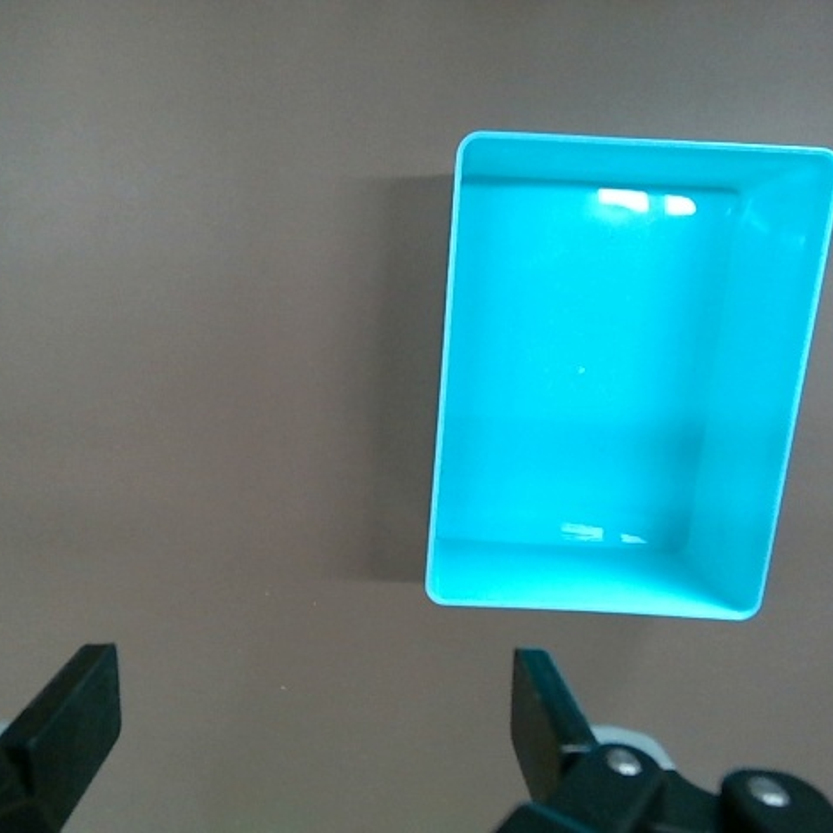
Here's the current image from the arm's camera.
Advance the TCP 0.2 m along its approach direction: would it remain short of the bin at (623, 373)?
Yep

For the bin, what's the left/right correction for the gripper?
Right: 0.223 m

